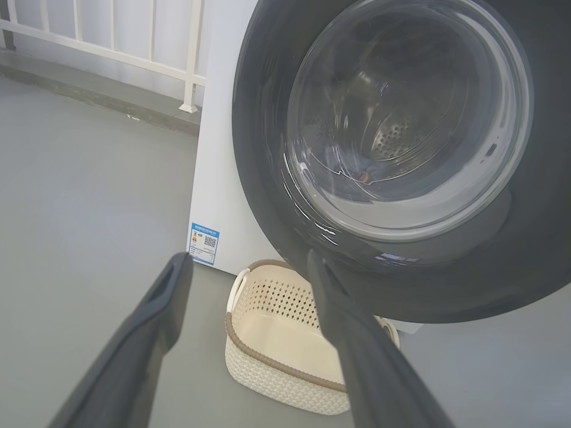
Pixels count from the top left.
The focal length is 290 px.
Query: Is it the case that the clothes located at [360, 175] is closer to the camera than the spot at pixel [523, 85]? Yes or no?
Result: No
Query: Is the spot at pixel [48, 141] nearer to the camera than the spot at pixel [199, 285], or the other way round? Tell me briefly.
Result: The spot at pixel [199, 285] sits closer.
Query: Report the point-to-point distance between the clothes located at [360, 175] and the spot at pixel [91, 293]. (in cm) Tell me briefly.
Result: Around 57.9 cm.
Query: Estimate the distance that separates the spot at pixel [523, 85] and the spot at pixel [28, 163]. (in cm) Tell me briefly.
Result: 117.7 cm or so.
